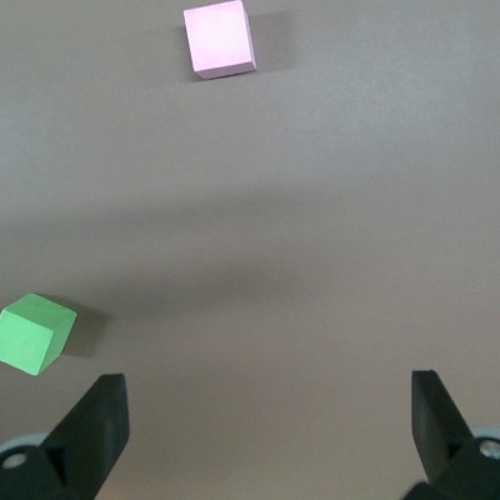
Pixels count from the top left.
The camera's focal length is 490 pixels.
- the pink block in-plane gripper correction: 0.071 meters left; 0.196 meters up
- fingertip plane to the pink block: 0.346 meters
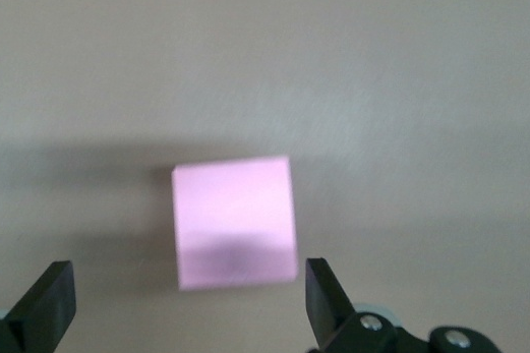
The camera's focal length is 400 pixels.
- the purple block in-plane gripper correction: 0.019 meters right; 0.012 meters up
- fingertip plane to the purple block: 0.039 meters
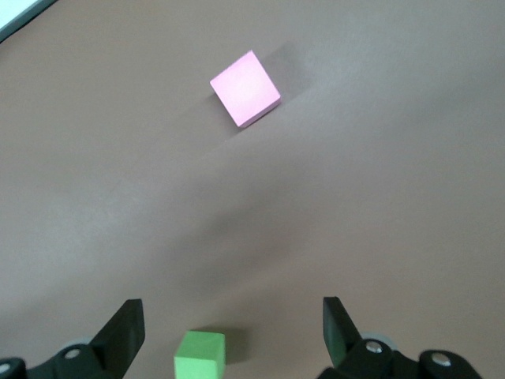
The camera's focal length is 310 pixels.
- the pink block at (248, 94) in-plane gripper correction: 0.006 meters right; 0.146 meters up
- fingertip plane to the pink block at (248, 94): 0.198 meters
